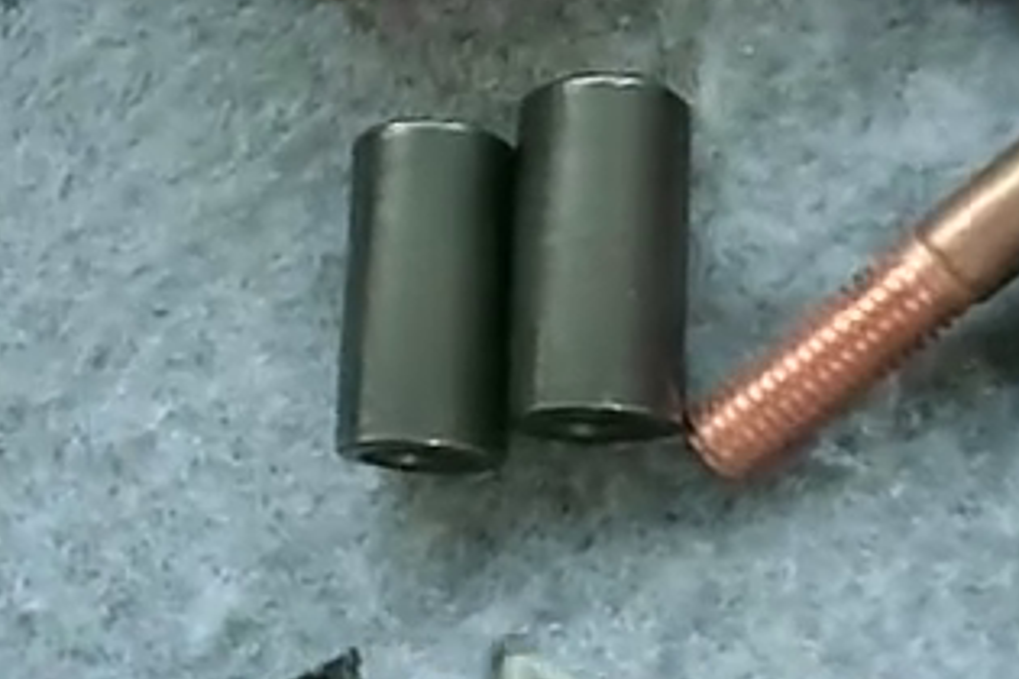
the paired sleeves at (x=603, y=292) - width: 1.4 inches
